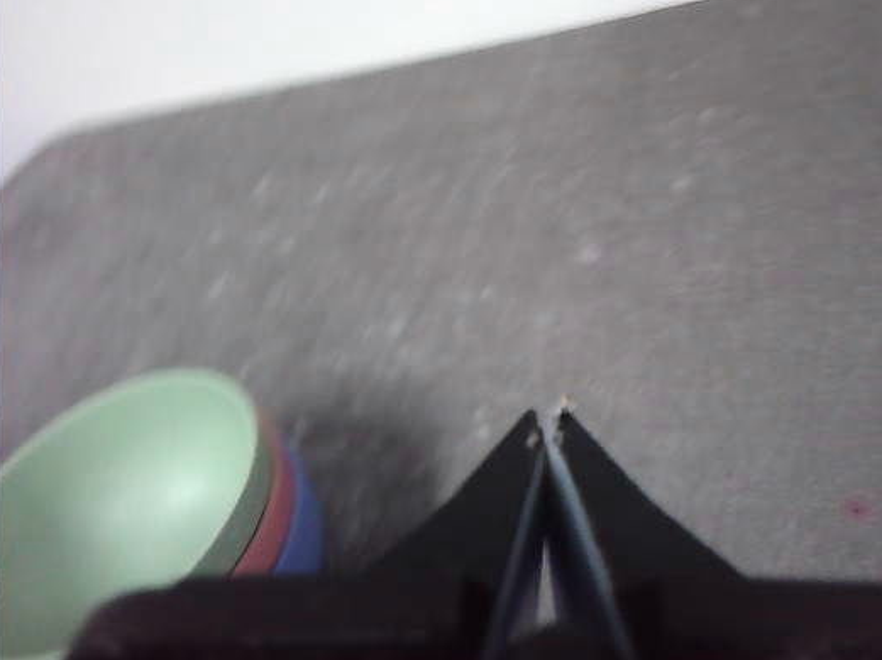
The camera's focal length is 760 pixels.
how much the gripper must go left-right, up-down and front-back for touching the blue bowl near (302,554)?
[a] 0.113 m right, 0.174 m up, 0.170 m forward
[b] 0.113 m left, 0.174 m down, 0.170 m forward
[c] 0.113 m left, 0.174 m up, 0.170 m forward
[d] 0.113 m right, 0.174 m down, 0.170 m forward
b
to point at the red bowl near (259,555) how must the gripper move in left right and up down
[a] 0.122 m left, 0.156 m up
[b] 0.122 m left, 0.156 m down
[c] 0.122 m right, 0.156 m up
[d] 0.122 m right, 0.156 m down
b
If I want the fingers aimed exactly at the green bowl near (139,491), how do I shift them without going forward?
[a] 0.216 m right, 0.179 m down
[b] 0.216 m left, 0.179 m up
[c] 0.216 m right, 0.179 m up
[d] 0.216 m left, 0.179 m down
d
Camera distance of the green bowl near (139,491)?
[a] 0.272 m
[b] 0.408 m
[c] 0.611 m
[d] 0.181 m
b
How far does the hand need to go straight ahead to be even with the red bowl near (259,555)?
[a] 0.364 m
[b] 0.148 m
[c] 0.095 m
[d] 0.232 m
b
